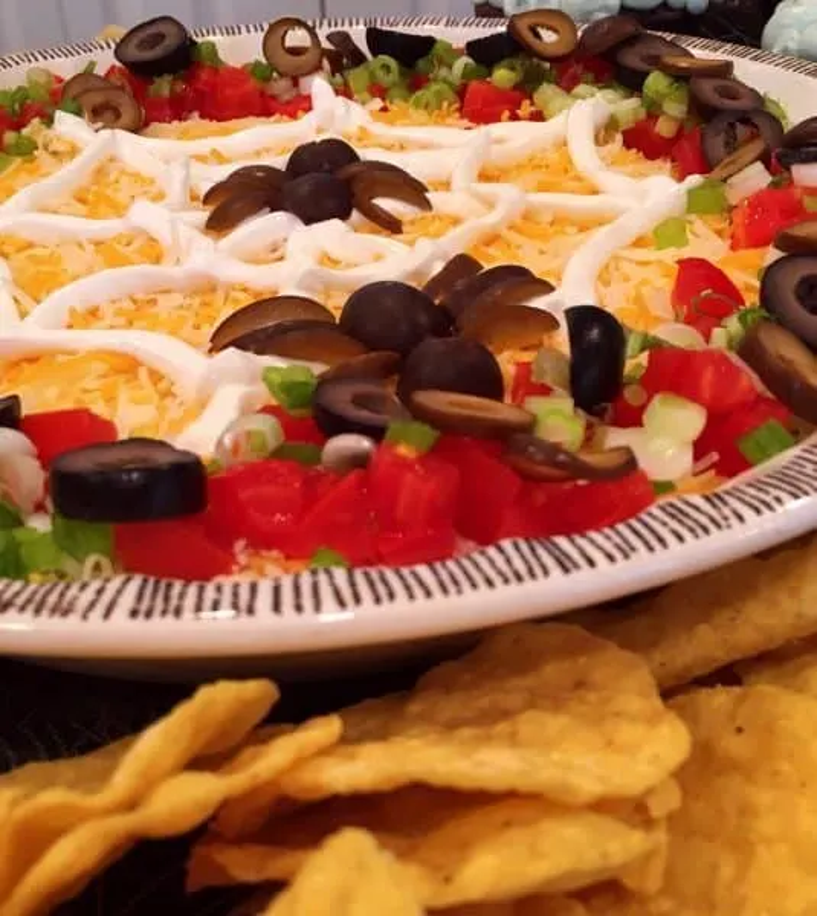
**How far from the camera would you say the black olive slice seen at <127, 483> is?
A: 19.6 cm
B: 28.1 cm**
B

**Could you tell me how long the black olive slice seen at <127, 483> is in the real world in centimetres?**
2.1 cm

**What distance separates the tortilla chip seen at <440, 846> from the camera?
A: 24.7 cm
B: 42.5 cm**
A

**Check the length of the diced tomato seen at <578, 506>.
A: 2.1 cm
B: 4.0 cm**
A

